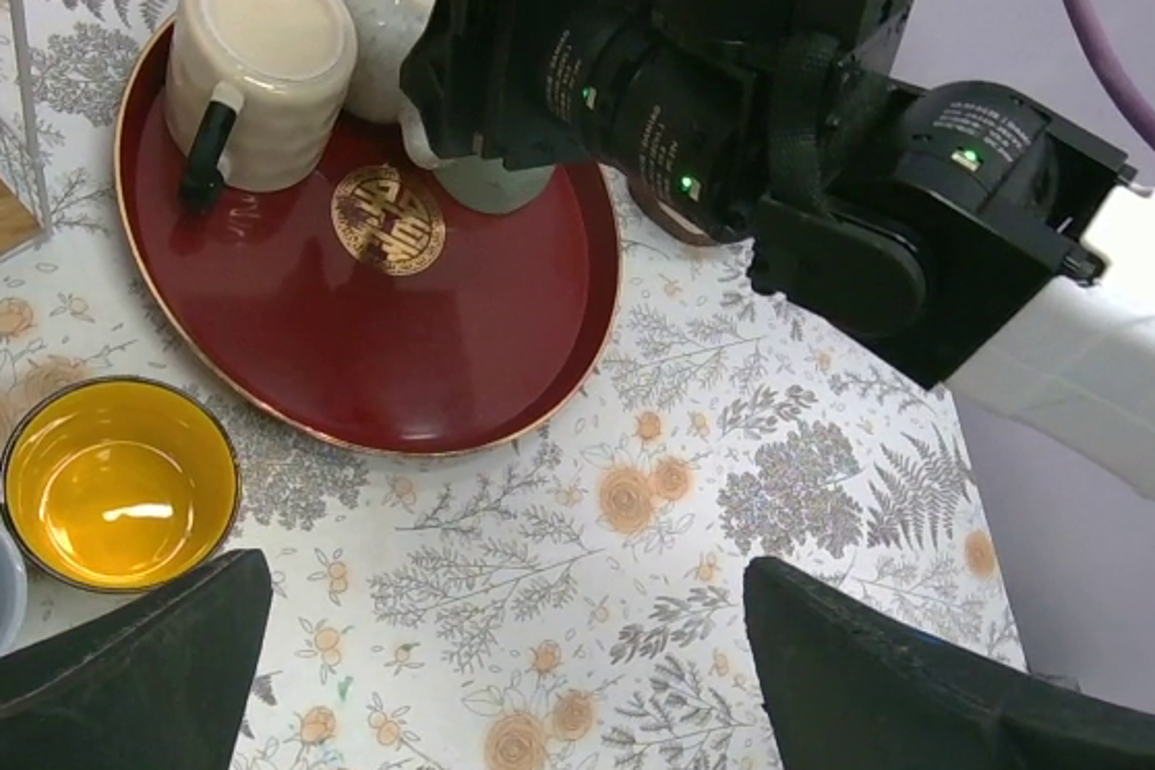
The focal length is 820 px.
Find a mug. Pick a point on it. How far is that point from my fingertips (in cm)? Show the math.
Where the fingertips would meet: at (504, 571), depth ≈ 14.9 cm
Mug: at (263, 56), depth ≈ 37.8 cm
Forward = object depth − fingertip depth = 37.8 − 14.9 = 22.9 cm
Right of the fingertips ≈ -11.5 cm
Down from the fingertips ≈ -21.3 cm
Distance = √(forward² + right² + down²) = √(22.9² + (-11.5)² + (-21.3)²) = 33.3 cm
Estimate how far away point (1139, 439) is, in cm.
23.2
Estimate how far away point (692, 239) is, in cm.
59.4
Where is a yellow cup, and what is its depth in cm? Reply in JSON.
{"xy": [121, 485], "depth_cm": 39.0}
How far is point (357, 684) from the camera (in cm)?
43.3
